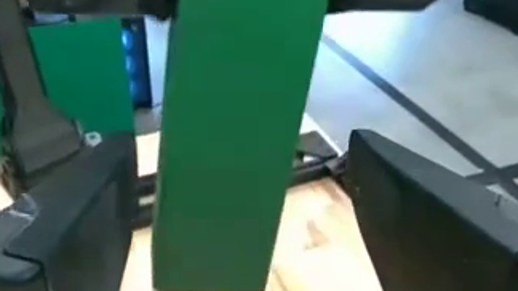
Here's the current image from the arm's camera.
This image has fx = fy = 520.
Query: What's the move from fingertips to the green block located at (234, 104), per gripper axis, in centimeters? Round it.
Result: 1 left, 2 up, 1 back
